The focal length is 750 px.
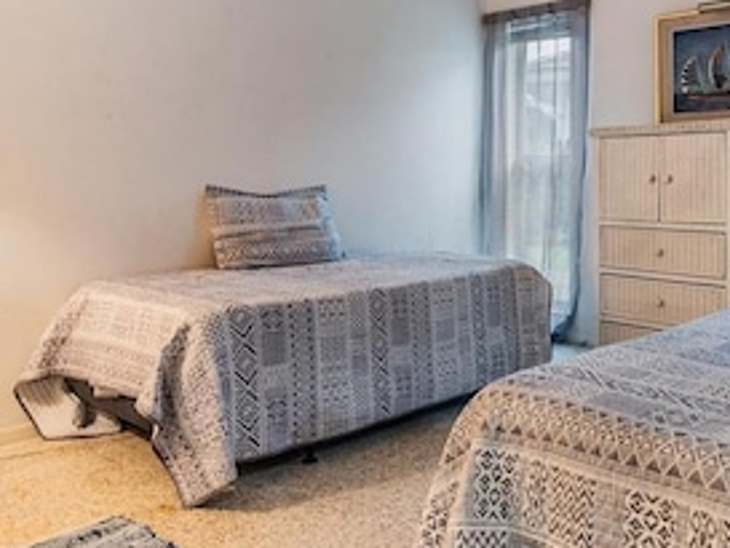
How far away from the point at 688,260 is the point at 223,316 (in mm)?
2204

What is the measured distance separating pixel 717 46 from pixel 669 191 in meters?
0.89

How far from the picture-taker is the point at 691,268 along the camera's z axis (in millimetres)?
3433

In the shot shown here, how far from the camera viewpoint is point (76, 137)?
307 centimetres

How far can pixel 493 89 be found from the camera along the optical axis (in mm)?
4685

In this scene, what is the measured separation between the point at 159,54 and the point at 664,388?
8.66ft

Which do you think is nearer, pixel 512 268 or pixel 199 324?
pixel 199 324

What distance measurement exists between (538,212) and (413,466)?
2.28 m

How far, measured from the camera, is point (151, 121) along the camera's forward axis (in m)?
3.28

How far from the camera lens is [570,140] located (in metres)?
4.33

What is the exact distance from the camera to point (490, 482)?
4.77 ft

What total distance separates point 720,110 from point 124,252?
2998mm

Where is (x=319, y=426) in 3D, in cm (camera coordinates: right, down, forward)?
(-15, 52, 271)

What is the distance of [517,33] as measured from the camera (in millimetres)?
4557

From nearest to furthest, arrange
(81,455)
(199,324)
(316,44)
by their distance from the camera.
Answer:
1. (199,324)
2. (81,455)
3. (316,44)

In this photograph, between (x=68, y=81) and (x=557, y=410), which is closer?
(x=557, y=410)

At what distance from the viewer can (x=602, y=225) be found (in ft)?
12.4

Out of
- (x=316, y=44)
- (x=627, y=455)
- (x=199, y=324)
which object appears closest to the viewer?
(x=627, y=455)

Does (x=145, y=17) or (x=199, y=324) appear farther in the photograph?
(x=145, y=17)

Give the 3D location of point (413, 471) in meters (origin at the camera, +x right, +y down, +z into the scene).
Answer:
(0.17, 0.67, 2.70)

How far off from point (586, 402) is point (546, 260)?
10.6ft

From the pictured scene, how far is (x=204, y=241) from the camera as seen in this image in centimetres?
353

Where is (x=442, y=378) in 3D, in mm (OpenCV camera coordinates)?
(319, 404, 3069)
